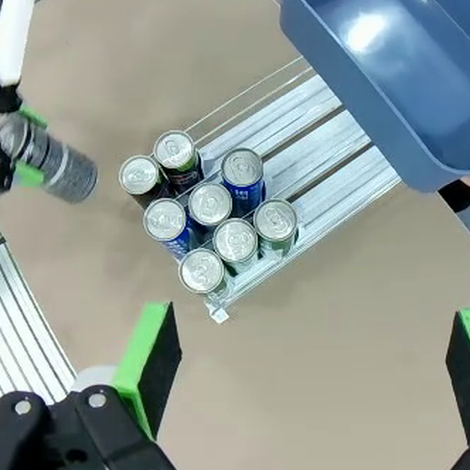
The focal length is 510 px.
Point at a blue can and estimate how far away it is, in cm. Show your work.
Position in the image: (241, 167)
Edges: (223, 183), (263, 180)
Span in pixels = √((263 − 223)² + (183 − 180)²) = 40 px
True span ≈ 4.8 cm
Distance = focal length × true span / span in pixels = 510 × 4.8 / 40 = 61.2 cm
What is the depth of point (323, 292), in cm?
70.8
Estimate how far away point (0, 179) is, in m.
0.364
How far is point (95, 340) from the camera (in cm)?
66.6
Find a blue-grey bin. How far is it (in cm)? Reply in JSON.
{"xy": [421, 44], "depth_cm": 56.5}
